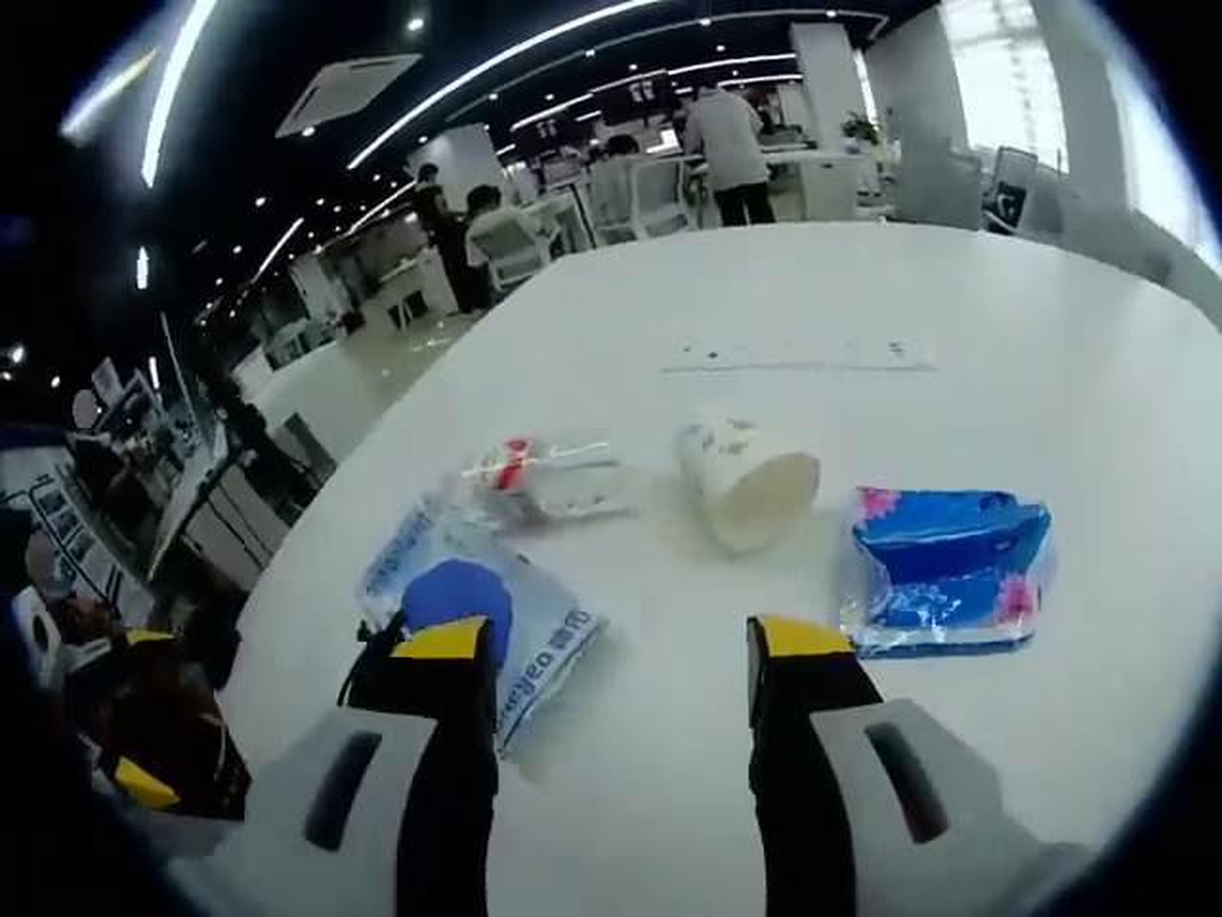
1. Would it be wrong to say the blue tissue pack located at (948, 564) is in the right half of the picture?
no
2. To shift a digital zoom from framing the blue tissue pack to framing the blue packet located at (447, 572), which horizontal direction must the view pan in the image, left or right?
left
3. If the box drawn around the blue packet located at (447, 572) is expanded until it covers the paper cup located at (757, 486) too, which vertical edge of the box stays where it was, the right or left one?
left
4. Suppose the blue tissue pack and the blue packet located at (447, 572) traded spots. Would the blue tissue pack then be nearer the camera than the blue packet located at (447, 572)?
no
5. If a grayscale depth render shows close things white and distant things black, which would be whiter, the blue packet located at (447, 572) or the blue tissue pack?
the blue tissue pack
